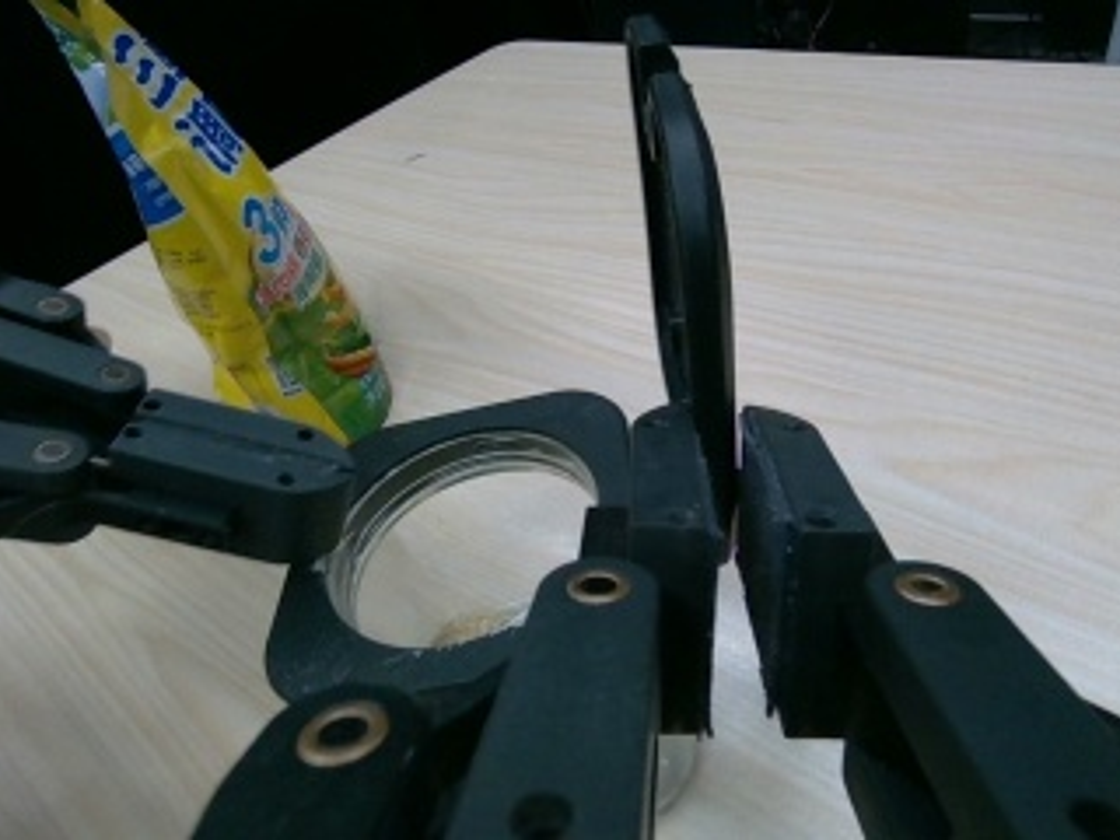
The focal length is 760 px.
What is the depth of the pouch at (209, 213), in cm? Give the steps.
Real span ≈ 4.4 cm
Edge pixels: (152, 241), (275, 182)
Span in the image = √((275 - 152)² + (241 - 182)²) = 136 px
Distance = focal length · real span / span in the image = 760 · 4.4 / 136 = 24.6 cm
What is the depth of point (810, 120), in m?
0.462
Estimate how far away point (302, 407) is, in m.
0.292
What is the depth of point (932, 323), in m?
0.305
